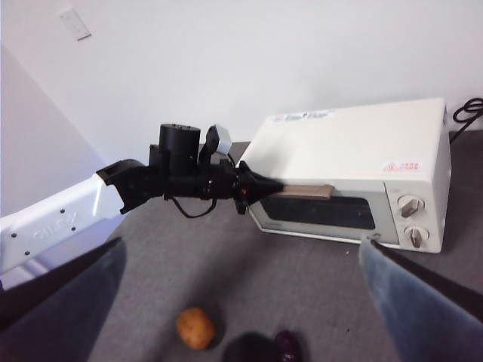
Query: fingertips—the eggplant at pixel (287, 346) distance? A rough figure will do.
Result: approximately 0.04 m
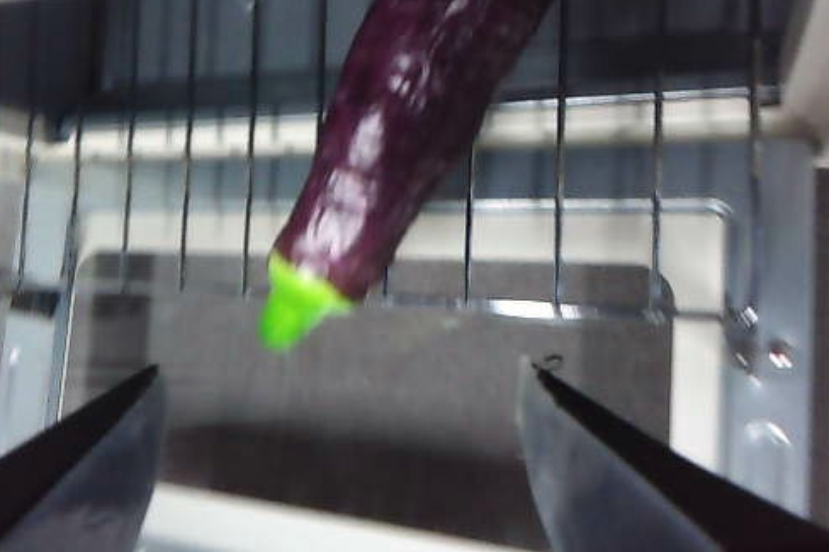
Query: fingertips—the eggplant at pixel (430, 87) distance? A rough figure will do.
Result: approximately 0.08 m
